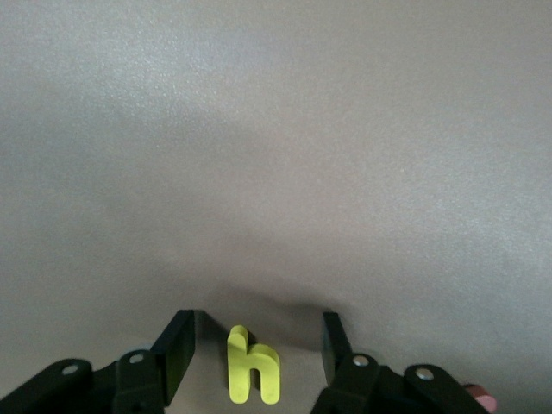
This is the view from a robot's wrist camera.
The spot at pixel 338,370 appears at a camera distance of 10.9 cm.
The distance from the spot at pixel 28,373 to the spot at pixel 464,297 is 21.0 cm.
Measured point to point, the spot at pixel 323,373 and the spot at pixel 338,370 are 5.1 cm apart.
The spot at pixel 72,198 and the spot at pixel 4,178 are 3.3 cm apart.
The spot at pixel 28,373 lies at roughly 16.3 cm from the camera.
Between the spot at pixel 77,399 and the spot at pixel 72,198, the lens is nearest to the spot at pixel 77,399.
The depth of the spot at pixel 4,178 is 15.4 cm.
